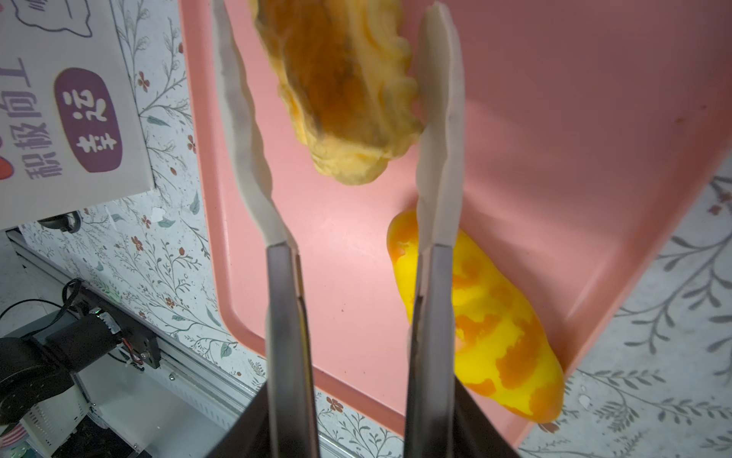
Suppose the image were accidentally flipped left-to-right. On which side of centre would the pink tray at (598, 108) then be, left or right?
left

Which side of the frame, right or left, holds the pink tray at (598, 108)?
right

